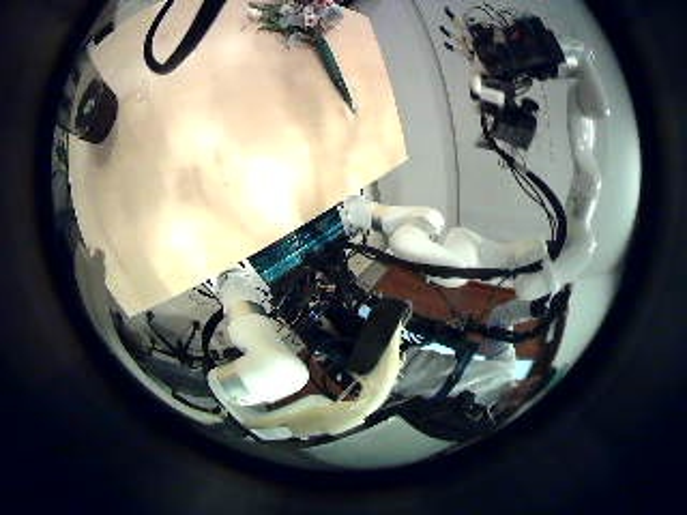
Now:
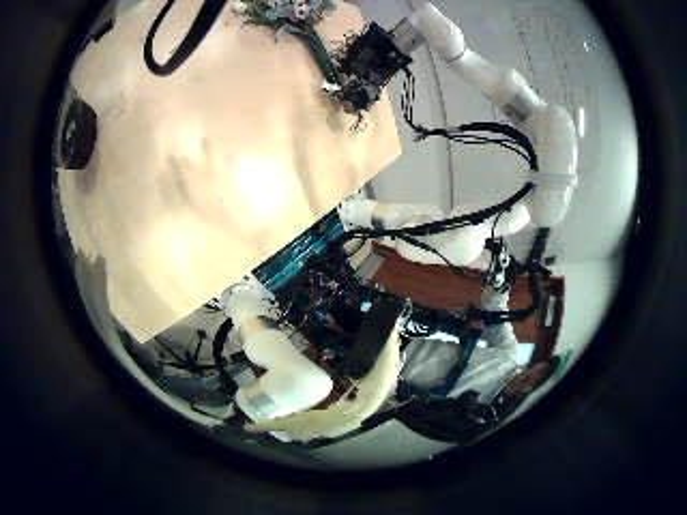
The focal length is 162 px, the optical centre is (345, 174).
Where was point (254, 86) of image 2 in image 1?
[265, 87]
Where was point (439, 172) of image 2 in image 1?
[445, 182]
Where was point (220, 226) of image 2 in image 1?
[223, 210]
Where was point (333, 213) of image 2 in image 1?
[334, 210]
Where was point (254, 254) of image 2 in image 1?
[252, 241]
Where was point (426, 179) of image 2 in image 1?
[432, 188]
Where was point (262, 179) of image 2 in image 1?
[267, 171]
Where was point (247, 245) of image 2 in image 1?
[246, 232]
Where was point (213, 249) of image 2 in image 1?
[214, 232]
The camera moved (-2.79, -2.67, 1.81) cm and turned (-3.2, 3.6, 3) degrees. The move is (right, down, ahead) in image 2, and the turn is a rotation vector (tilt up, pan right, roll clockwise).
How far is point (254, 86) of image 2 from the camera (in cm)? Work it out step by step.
Match in image 1: (265, 87)
Lens distortion: too large to triangulate
Depth by eye ≈ 30.2 cm
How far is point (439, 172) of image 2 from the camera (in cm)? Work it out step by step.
Match in image 1: (445, 182)
Lens distortion: too large to triangulate
Depth by eye ≈ 113.8 cm
